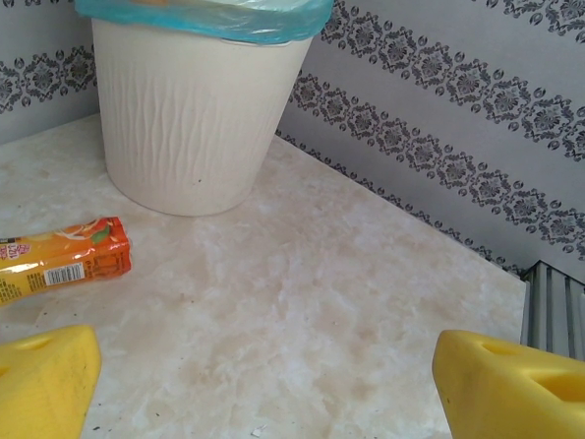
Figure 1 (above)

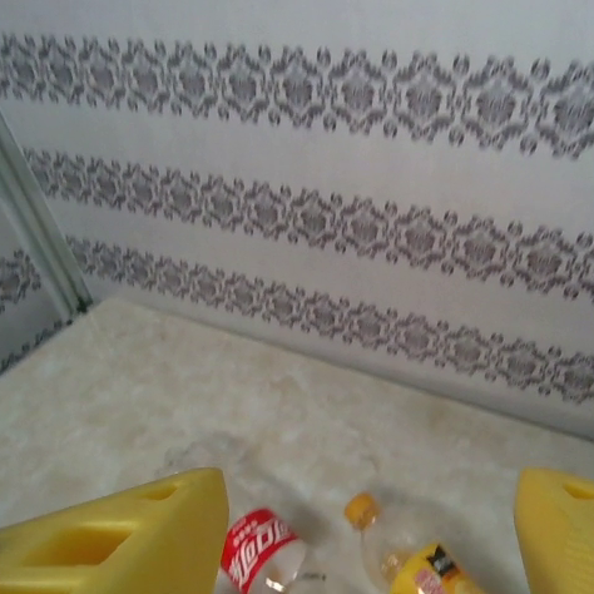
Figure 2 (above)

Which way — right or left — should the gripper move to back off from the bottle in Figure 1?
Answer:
Right
